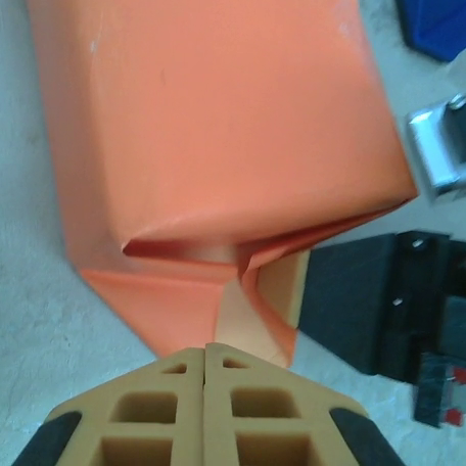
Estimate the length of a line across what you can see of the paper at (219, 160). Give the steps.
Real span ≈ 15.0 cm
Endpoints: (58, 186), (396, 132)
Span in pixels = sqrt((396 - 58)^2 + (186 - 132)^2) = 342 px
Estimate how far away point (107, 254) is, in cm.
13.8
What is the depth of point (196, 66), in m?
0.136
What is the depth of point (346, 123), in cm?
16.5
